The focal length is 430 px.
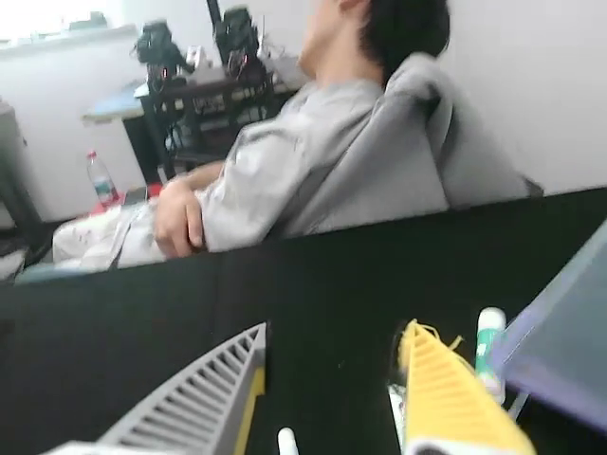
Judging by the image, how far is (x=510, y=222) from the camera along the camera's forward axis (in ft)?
1.590

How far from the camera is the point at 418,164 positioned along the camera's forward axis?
56.4cm

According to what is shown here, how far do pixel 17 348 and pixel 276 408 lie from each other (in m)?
0.289

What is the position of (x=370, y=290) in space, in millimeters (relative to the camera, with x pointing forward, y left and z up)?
(424, -77, -67)

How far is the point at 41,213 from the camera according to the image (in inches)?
110.68

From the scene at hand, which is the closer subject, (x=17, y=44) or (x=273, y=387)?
(x=273, y=387)

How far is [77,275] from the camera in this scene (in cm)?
53.7

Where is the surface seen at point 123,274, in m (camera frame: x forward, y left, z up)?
(0.520, 0.203, -0.062)

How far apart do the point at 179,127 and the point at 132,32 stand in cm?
118.7

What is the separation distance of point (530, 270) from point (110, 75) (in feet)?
8.263

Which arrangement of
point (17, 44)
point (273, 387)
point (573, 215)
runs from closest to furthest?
point (273, 387) < point (573, 215) < point (17, 44)

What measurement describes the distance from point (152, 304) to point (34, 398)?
131 mm

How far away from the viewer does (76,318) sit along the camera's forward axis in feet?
1.527

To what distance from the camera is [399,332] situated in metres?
0.373

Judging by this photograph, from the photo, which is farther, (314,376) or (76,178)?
(76,178)

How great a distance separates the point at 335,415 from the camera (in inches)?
12.32

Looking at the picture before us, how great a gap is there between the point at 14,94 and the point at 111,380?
2.654 m

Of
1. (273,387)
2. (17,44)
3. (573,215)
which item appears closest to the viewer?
(273,387)

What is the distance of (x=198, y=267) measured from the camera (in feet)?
1.659

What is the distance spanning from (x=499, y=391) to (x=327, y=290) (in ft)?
0.587

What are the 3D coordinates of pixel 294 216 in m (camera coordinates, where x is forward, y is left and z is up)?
(0.592, -0.003, 0.008)

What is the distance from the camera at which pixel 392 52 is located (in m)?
0.648
